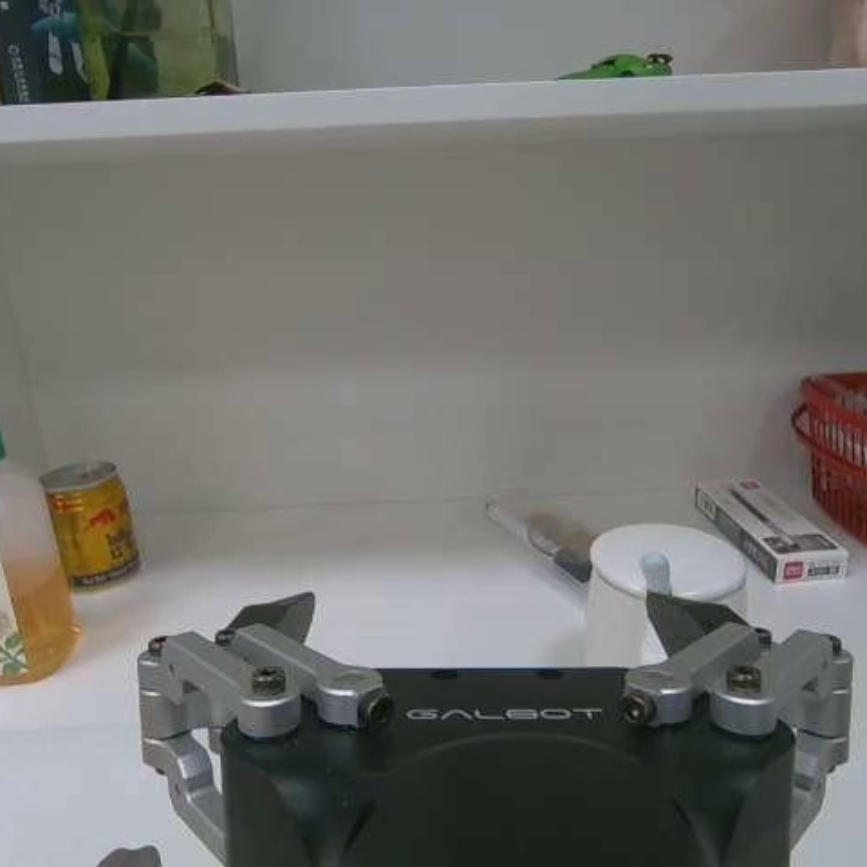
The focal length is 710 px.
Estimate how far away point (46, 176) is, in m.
0.607
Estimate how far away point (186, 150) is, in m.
0.483
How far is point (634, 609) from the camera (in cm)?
37.1
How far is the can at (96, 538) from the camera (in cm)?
57.7
